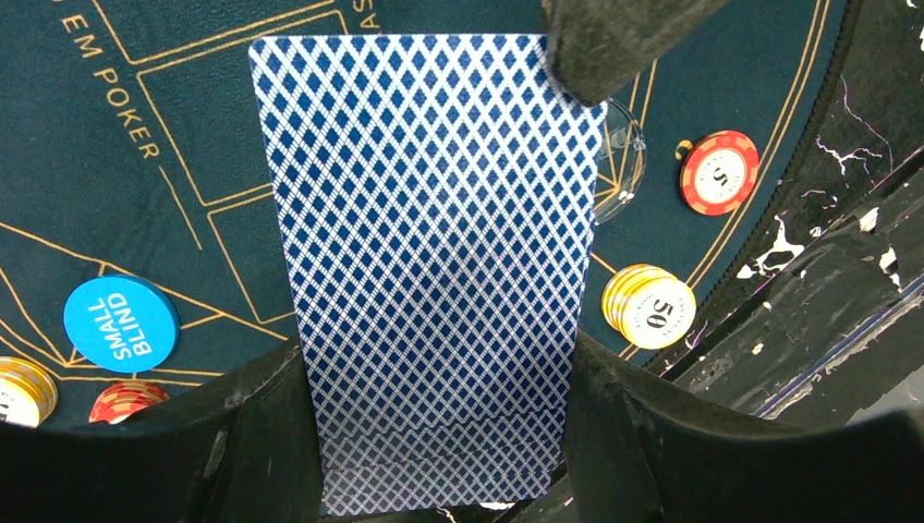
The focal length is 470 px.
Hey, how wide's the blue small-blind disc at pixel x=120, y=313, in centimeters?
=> 5.1 centimeters
